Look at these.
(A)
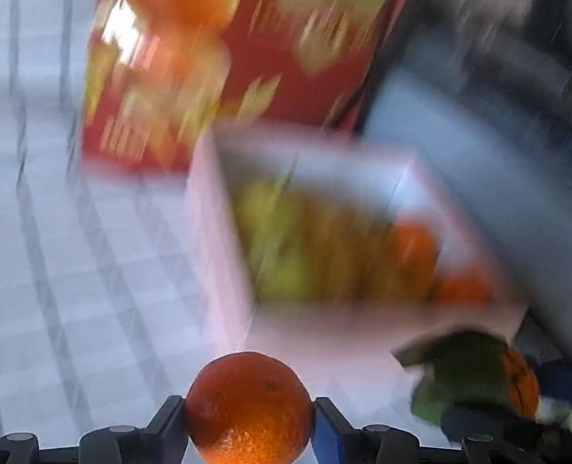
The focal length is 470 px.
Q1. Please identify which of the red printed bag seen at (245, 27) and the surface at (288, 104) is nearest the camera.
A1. The red printed bag seen at (245, 27) is closest.

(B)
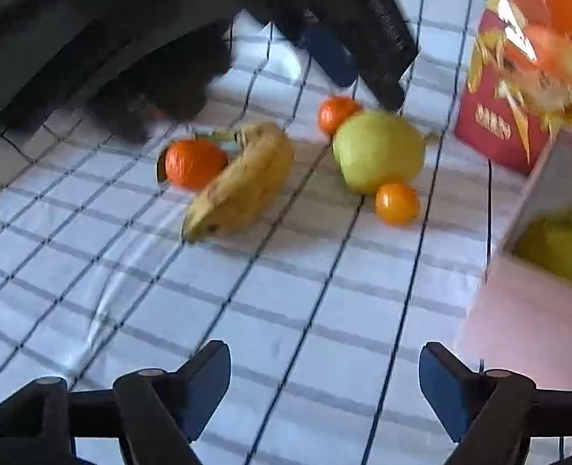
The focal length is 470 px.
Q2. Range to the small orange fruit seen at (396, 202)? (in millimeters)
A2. That's 296 millimeters.

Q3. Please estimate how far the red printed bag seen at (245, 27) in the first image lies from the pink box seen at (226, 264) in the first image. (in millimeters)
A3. The distance is about 186 millimeters.

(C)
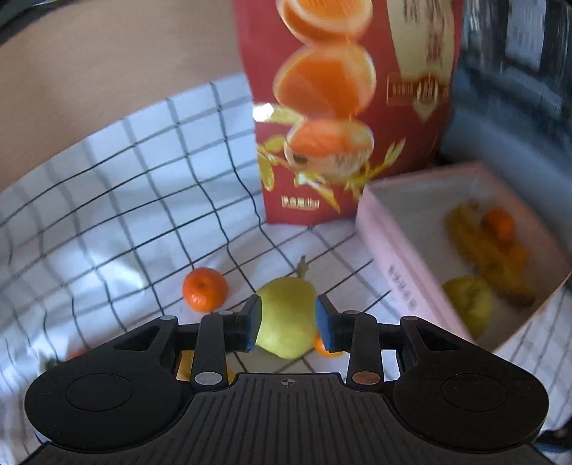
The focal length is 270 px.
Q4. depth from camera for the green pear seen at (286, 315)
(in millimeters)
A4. About 184 millimeters.

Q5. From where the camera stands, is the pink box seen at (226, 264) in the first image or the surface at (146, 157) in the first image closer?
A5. The pink box seen at (226, 264) in the first image is nearer.

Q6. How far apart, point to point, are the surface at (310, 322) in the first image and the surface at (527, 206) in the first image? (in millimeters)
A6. Estimated: 227 millimeters.

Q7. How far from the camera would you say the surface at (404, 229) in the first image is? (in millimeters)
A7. The camera is 365 millimeters from the surface at (404, 229) in the first image.

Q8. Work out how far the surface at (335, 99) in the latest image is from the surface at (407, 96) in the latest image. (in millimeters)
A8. Somewhere around 78 millimeters.

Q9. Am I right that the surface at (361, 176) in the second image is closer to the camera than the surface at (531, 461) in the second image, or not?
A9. Nope.

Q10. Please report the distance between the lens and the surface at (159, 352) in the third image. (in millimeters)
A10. Roughly 68 millimeters.

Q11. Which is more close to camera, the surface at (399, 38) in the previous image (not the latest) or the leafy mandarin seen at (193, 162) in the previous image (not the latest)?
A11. The surface at (399, 38) in the previous image (not the latest) is the nearer one.

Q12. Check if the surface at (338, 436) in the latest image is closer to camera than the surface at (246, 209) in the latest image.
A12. Yep.

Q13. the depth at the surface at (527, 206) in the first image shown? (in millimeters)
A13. That's 341 millimeters.

